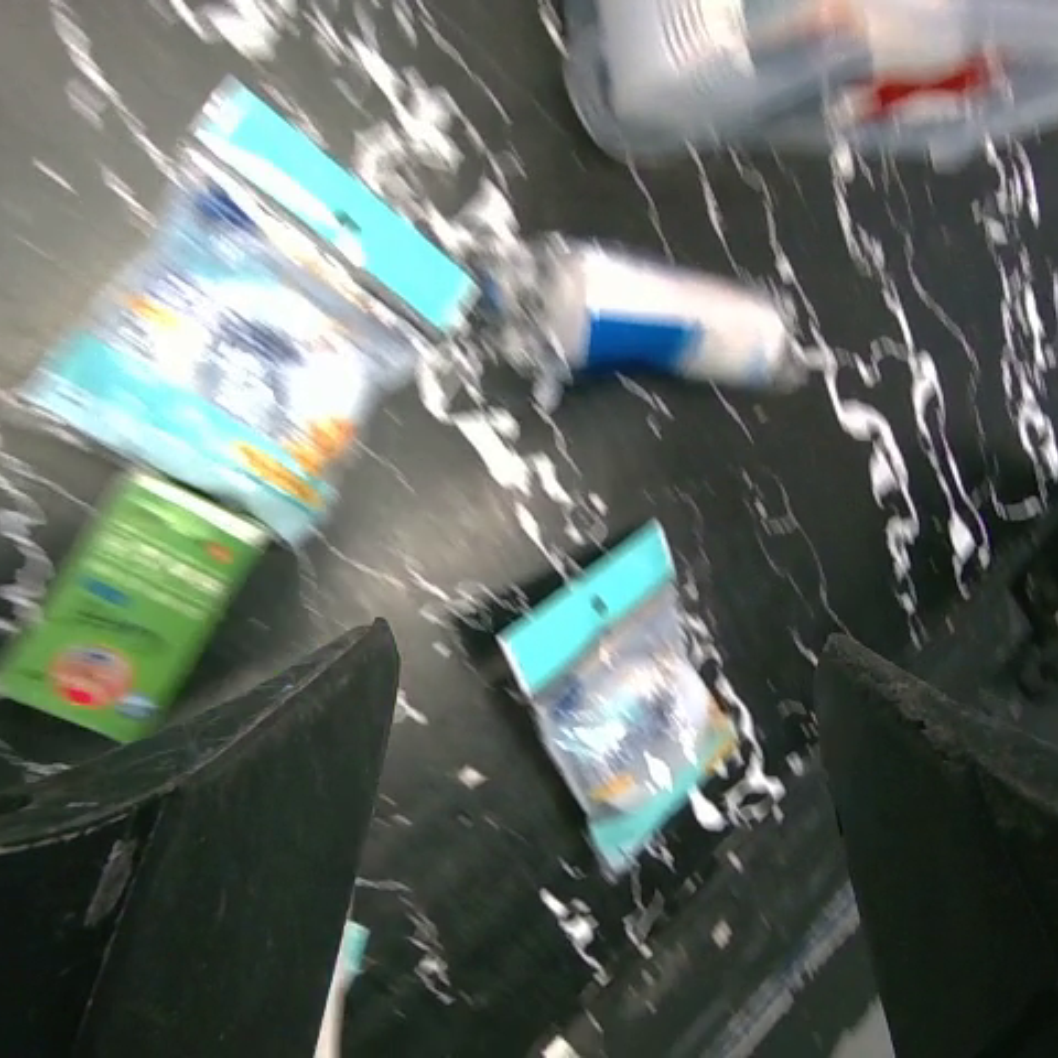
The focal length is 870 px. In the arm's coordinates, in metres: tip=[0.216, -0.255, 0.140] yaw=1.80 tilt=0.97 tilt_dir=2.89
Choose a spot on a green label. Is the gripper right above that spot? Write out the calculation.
Green label: at (144, 589)
Spot straight below the gripper: (366, 579)
Error right in the picture ~ -0.060 m
Error up in the picture ~ 0.003 m
Picture right, in the arm's axes = (cos(yaw), sin(yaw)) = (cos(1.80), sin(1.80)) = (-0.227, 0.974)
Picture up, in the arm's axes = (-sin(yaw), cos(yaw)) = (-0.974, -0.227)
Move = error right * picture right + error up * picture up = -0.060 * (-0.227, 0.974) + 0.003 * (-0.974, -0.227) = (0.011, -0.059) m
Goal = tip + move = (0.216, -0.255) + (0.011, -0.059) = (0.227, -0.314) m
Length of the move = sqrt(0.011**2 + (-0.059)**2) = 0.060 m
Lined up (within 0.02 m)? 0.060 >= 0.02, so no
